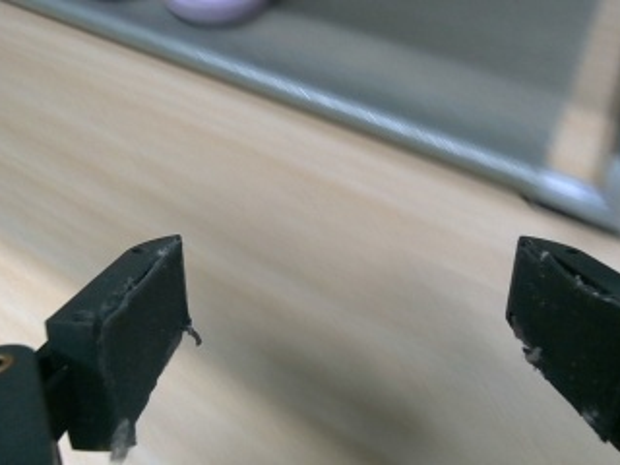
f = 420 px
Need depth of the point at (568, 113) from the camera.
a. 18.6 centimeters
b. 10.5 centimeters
a
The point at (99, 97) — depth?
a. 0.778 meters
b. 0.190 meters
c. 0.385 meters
b
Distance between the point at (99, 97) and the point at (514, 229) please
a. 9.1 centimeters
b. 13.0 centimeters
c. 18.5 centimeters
c
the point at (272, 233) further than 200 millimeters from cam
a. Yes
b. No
b
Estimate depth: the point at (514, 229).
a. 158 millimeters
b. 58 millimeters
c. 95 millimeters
a
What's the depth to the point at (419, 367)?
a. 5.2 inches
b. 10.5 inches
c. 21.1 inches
a
